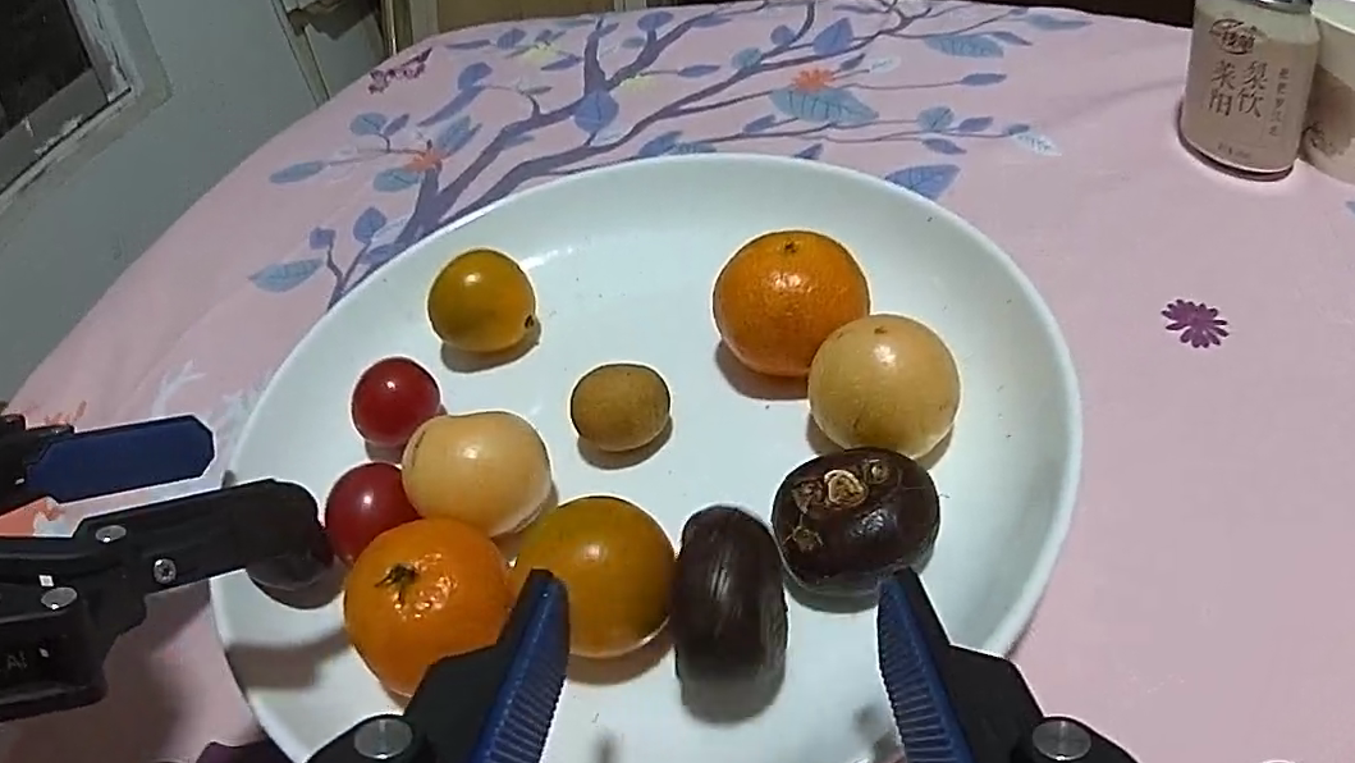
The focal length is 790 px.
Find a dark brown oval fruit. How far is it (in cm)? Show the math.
Location: (729, 613)
Endpoints: (671, 611), (786, 611)
Size in the image = 786 - 671 = 115 px
Actual size ≈ 2.5 cm
Distance from the camera = focal length · actual size / size in the image = 790 · 2.5 / 115 = 17.2 cm
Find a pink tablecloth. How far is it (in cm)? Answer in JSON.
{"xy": [1299, 415], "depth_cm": 21.2}
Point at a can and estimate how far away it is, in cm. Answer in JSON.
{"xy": [1248, 76], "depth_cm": 28.0}
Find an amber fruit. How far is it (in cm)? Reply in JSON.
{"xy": [602, 571], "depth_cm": 16.8}
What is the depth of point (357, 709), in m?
0.177
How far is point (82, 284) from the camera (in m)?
0.981
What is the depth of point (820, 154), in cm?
36.3
